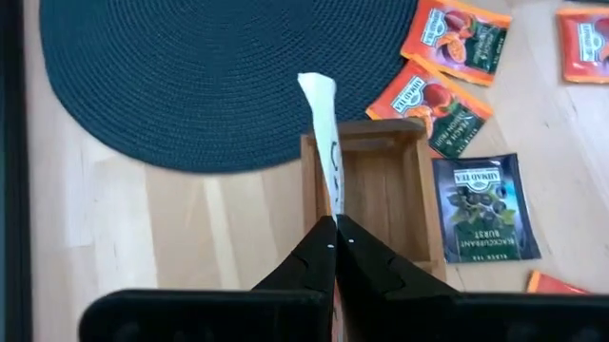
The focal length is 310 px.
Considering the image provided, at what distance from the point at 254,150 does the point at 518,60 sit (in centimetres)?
22.5

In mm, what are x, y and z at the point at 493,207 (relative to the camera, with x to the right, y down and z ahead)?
(133, 24, 218)

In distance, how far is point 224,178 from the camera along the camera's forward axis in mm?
247

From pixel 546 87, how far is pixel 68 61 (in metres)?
0.41

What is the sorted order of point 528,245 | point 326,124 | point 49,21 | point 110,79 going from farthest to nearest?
point 49,21 → point 110,79 → point 528,245 → point 326,124

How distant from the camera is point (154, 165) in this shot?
25.4 centimetres

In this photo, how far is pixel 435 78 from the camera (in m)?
0.24

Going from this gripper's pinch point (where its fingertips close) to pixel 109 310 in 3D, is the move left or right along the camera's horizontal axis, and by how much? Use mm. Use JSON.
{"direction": "left", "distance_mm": 32}

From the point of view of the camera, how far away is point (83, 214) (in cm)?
25.1

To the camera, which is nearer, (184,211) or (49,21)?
(184,211)

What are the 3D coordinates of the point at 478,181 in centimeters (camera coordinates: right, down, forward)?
(12.4, 0.6, 22.2)

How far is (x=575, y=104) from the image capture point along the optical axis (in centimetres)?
23.4

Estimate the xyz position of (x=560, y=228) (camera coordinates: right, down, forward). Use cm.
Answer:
(17.9, 3.9, 21.5)

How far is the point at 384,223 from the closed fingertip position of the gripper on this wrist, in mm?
121

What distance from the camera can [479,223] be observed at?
0.22m

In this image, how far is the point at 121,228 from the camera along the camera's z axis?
24.5 centimetres

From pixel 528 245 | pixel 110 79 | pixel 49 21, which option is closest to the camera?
pixel 528 245

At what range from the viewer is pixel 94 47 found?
28.4 centimetres

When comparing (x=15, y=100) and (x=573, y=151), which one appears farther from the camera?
(x=15, y=100)

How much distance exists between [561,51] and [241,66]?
26.1 cm

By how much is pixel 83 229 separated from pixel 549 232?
1.164ft

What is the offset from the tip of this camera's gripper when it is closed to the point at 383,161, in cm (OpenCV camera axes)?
(4.6, -2.8, 11.6)

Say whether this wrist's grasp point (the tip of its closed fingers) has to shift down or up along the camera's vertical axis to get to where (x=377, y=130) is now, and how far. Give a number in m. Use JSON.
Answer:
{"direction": "up", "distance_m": 0.044}

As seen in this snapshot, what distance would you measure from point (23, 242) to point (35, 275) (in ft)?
0.09

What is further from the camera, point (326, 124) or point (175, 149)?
point (175, 149)

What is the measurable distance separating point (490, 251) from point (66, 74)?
0.39 metres

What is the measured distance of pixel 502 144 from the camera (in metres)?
0.23
